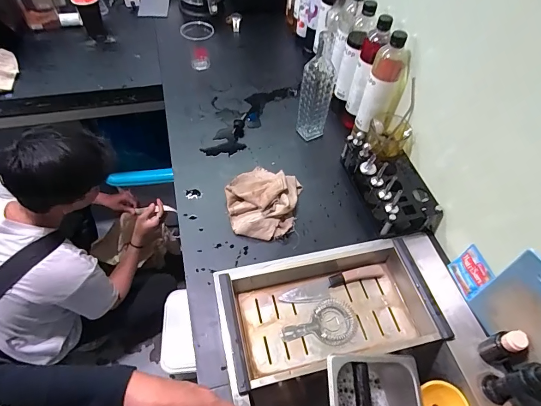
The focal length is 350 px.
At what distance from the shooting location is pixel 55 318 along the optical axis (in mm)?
1021

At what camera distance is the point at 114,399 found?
0.36 meters

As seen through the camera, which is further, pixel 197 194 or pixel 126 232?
pixel 126 232

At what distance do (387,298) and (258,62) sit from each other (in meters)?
0.92

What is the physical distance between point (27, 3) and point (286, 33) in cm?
81.3

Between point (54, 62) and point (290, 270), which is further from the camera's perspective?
point (54, 62)

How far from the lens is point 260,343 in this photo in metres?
0.64

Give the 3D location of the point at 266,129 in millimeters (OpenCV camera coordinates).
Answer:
(-10, -192, 909)

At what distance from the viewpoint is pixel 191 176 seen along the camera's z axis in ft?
2.66

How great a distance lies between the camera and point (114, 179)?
1.32 meters

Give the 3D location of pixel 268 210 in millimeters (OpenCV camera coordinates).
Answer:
(-3, 15, 715)

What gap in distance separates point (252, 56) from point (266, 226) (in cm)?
78.0

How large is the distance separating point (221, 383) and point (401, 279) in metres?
0.41

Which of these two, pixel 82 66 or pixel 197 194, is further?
pixel 82 66

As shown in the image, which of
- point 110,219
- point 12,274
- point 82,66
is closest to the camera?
point 12,274

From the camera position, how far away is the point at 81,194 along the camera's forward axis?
0.84 meters

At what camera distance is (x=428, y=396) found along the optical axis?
0.63 meters

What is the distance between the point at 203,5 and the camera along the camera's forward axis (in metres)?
1.17

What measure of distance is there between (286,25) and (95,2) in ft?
2.03

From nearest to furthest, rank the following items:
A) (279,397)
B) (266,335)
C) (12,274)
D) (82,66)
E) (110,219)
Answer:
(266,335)
(279,397)
(12,274)
(82,66)
(110,219)

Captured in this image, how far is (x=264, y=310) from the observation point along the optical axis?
26.54 inches

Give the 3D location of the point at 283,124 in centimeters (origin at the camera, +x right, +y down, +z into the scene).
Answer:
(3.3, -20.6, 91.2)

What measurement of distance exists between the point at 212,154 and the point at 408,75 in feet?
1.56
